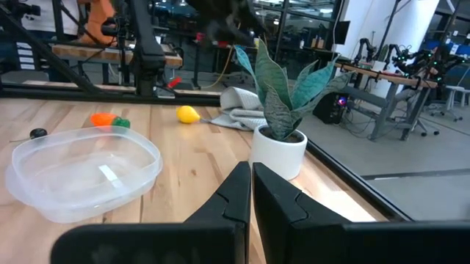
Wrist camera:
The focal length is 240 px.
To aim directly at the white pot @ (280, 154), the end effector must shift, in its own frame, down.
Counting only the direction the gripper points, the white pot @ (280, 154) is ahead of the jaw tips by 0.277m.
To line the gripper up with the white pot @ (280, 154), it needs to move 0.069m right.
